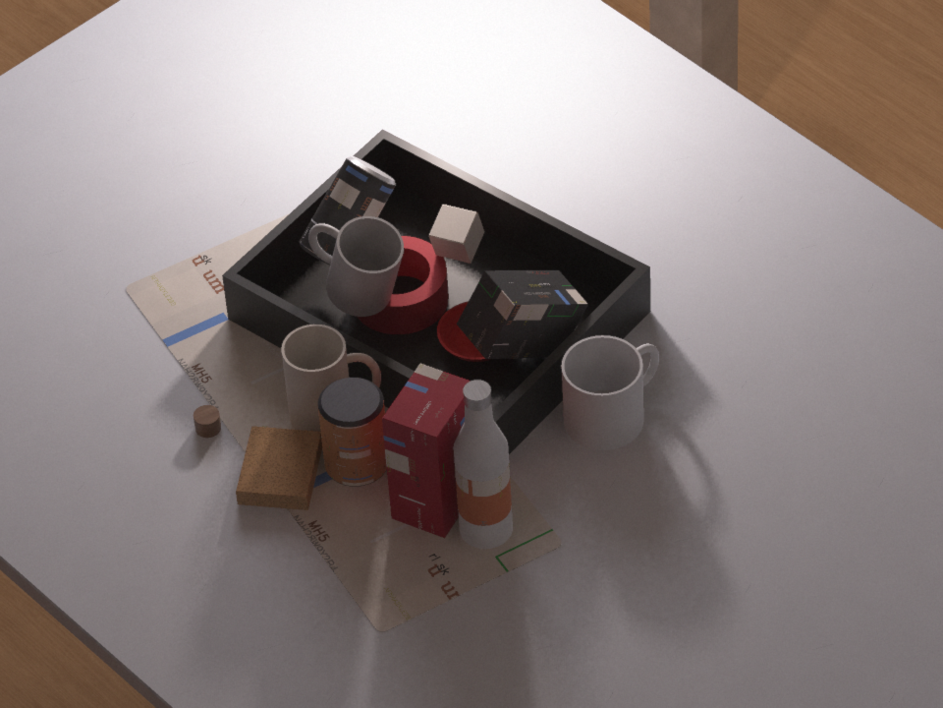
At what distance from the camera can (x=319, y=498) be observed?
429.6 cm

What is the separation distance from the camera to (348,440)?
13.918 ft

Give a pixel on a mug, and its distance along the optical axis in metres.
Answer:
(605, 390), 4.383 metres

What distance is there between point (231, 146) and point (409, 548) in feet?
2.27

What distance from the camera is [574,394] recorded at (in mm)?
4277

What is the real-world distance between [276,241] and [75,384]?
29.1 cm

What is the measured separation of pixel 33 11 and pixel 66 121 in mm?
1420

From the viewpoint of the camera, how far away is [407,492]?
13.843 ft

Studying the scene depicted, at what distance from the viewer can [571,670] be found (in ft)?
13.50

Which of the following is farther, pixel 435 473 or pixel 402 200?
pixel 402 200

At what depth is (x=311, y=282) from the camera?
4521 mm

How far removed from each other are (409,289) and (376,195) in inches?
5.38

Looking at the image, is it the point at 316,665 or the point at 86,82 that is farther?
the point at 86,82

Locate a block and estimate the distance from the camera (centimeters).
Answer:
[456,233], 443.2 centimeters

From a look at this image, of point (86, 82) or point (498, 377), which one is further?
point (86, 82)

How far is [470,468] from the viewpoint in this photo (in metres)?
4.14

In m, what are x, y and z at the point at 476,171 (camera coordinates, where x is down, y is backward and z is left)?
(-0.223, -4.642, -0.007)

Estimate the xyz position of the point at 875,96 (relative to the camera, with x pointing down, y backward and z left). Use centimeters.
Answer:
(-39.9, -589.4, -62.8)

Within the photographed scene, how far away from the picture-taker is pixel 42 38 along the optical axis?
607.1 cm
